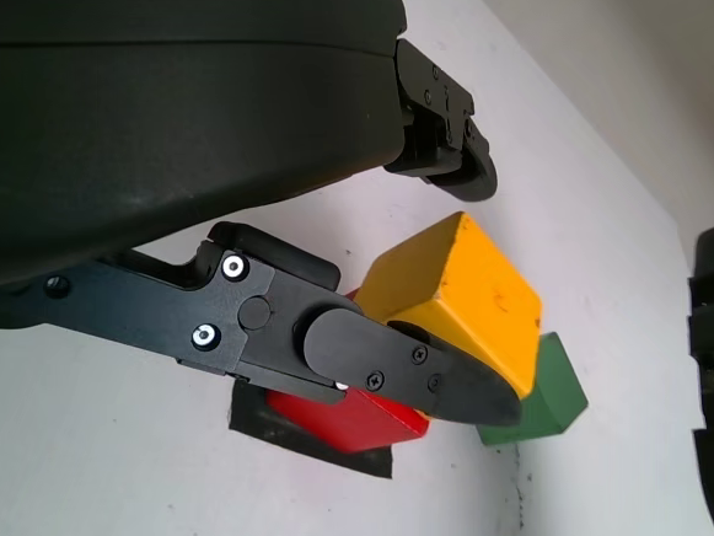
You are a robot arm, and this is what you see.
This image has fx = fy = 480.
Q: In this picture, how far from the camera is the point at column 153, row 444? (Unit: cm) Roughly is fine.
A: 16cm.
Q: Has the point at column 140, row 470 got more than 7cm of space between it and the camera? True or false?
A: True.
Q: Along the viewing direction, how far away is the point at column 575, row 1? (Unit: cm) Roughly is fine.
A: 49cm.
